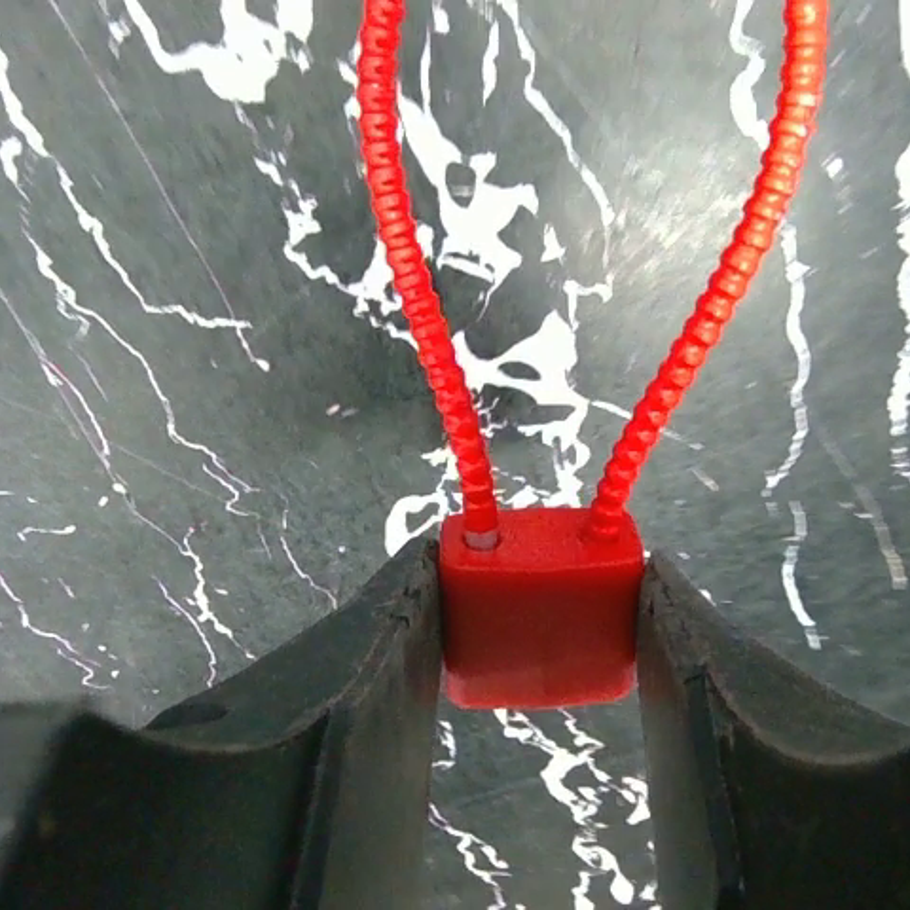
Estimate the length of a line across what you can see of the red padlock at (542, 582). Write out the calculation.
Actual size ≈ 3.4 cm
Edges: (542, 509), (542, 708)
Size in pixels = 708 - 509 = 199 px
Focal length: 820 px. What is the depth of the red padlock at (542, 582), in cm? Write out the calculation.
Distance = focal length · actual size / size in pixels = 820 · 3.4 / 199 = 14.0 cm
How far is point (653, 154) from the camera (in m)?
0.165
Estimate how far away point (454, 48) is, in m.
0.151
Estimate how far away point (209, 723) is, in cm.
6.8
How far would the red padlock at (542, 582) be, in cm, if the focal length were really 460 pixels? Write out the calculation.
Distance = focal length · actual size / size in pixels = 460 · 3.4 / 199 = 7.9 cm
